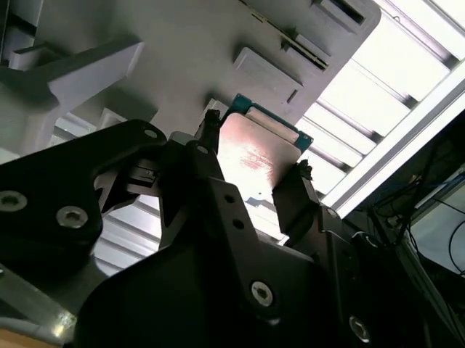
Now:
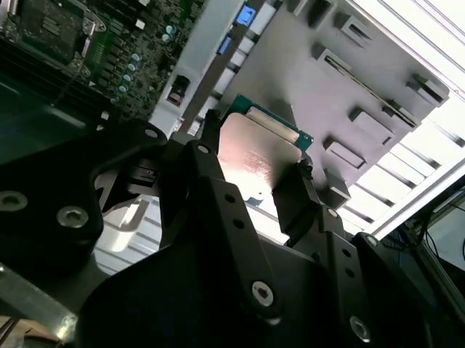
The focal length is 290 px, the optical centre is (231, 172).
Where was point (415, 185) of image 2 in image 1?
[351, 168]
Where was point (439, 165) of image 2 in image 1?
[381, 138]
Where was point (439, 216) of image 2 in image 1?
[423, 212]
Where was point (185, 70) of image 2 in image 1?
out of view
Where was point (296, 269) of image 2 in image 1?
on the gripper
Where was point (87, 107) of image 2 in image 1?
out of view
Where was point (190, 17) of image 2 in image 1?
out of view
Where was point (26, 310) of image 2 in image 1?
on the gripper
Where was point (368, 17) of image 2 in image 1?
out of view
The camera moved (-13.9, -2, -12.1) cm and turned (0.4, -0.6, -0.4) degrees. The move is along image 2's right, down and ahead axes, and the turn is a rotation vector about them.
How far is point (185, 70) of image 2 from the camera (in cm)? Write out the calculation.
In image 1: out of view, so can't triangulate
Depth: about 17.6 cm
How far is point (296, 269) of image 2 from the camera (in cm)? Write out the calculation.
In image 1: it moves with the camera, so can't triangulate
Depth: about 8.2 cm
